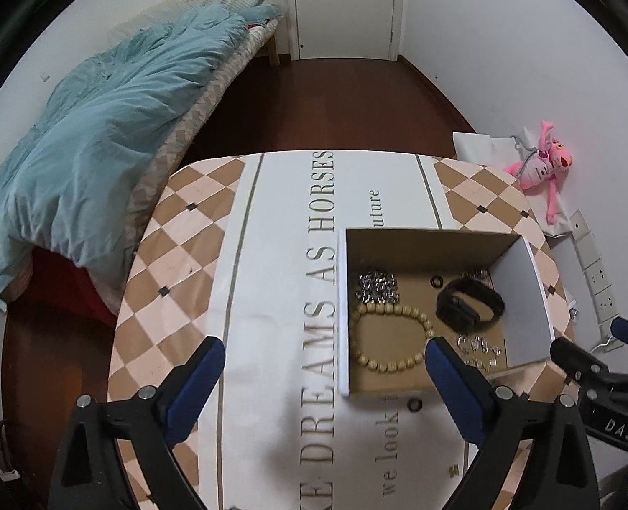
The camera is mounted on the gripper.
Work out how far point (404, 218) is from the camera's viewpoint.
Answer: ~27.8 centimetres.
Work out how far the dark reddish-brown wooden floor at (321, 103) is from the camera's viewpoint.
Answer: ~125.5 centimetres.
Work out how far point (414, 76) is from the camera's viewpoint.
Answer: ~151.8 centimetres.
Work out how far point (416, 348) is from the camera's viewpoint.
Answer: ~20.4 centimetres.
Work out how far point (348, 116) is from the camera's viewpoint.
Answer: ~116.3 centimetres.
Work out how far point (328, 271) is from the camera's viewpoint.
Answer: ~24.9 centimetres.
